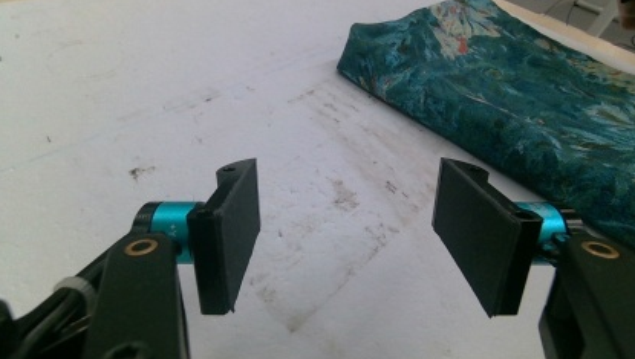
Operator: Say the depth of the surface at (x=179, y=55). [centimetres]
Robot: 26.9 centimetres
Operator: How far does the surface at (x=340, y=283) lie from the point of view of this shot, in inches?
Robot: 6.0 inches
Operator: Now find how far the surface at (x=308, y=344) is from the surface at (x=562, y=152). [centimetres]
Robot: 19.0 centimetres
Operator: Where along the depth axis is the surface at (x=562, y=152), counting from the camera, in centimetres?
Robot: 20.4 centimetres
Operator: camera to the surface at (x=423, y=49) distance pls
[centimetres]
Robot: 29.4 centimetres
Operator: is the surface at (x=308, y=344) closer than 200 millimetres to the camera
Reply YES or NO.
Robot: YES
